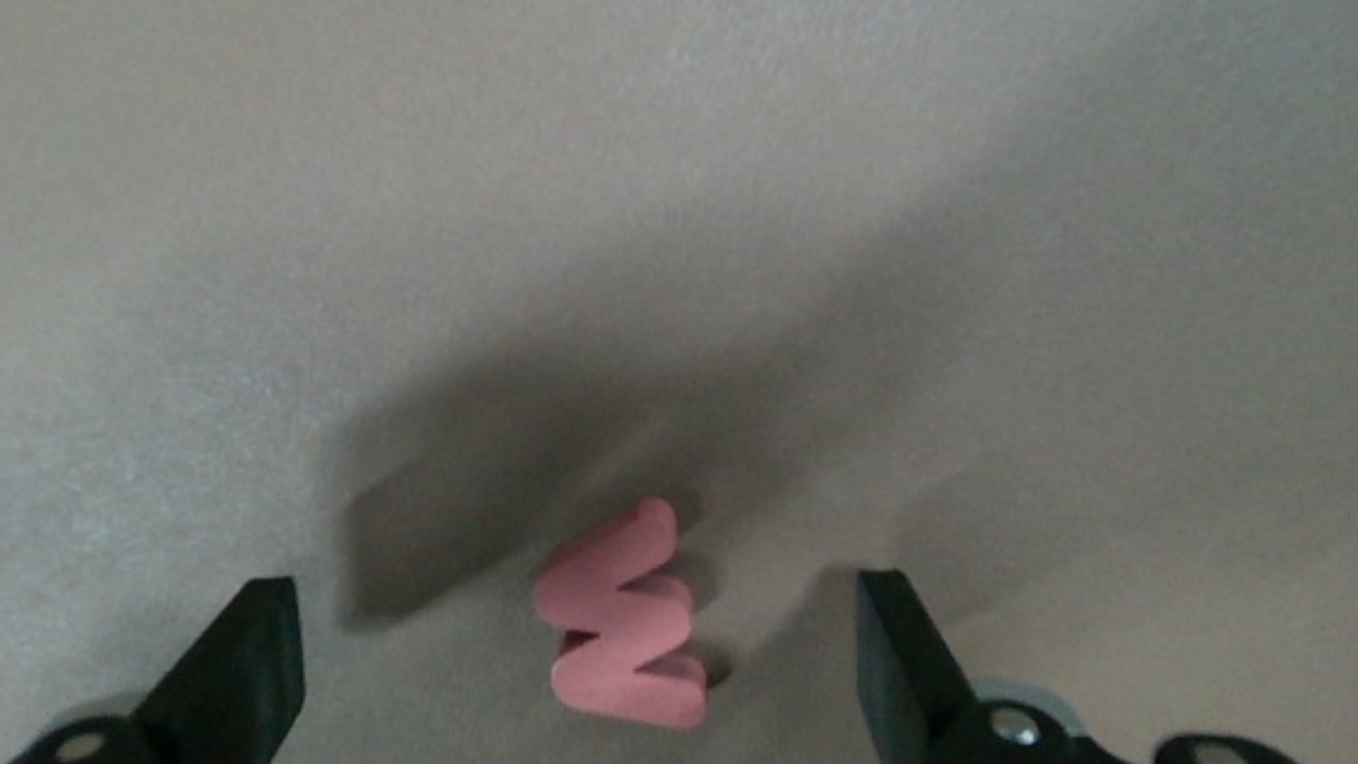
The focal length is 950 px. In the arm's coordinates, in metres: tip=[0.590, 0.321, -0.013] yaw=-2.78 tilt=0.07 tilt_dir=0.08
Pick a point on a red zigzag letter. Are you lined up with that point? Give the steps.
Red zigzag letter: pixel (624, 667)
Going straight down, the gripper lands at: (580, 586)
Offset right in the image ≈ 0.008 m
Offset up in the image ≈ -0.006 m
Image right, in the arm's axes = (cos(yaw), sin(yaw)) = (cos(-2.78), sin(-2.78)) = (-0.935, -0.354)
Image up, in the arm's axes = (-sin(yaw), cos(yaw)) = (0.354, -0.935)
Move = offset right · image right + offset up · image up = 0.008 · (-0.935, -0.354) + (-0.006) · (0.354, -0.935) = (-0.010, 0.003) m
Target = tip + move = (0.590, 0.321) + (-0.010, 0.003) = (0.580, 0.324) m
Distance to move = √((-0.010)² + 0.003²) = 0.010 m
Lined up (within 0.02 m)? 0.010 < 0.02, so yes
